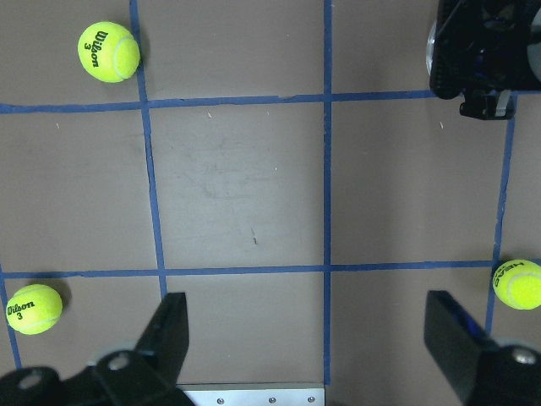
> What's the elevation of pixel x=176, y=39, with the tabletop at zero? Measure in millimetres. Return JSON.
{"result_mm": 0}
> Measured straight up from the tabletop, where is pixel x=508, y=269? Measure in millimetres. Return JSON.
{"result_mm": 31}
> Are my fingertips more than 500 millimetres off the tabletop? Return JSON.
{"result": false}
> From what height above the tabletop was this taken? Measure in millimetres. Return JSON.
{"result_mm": 527}
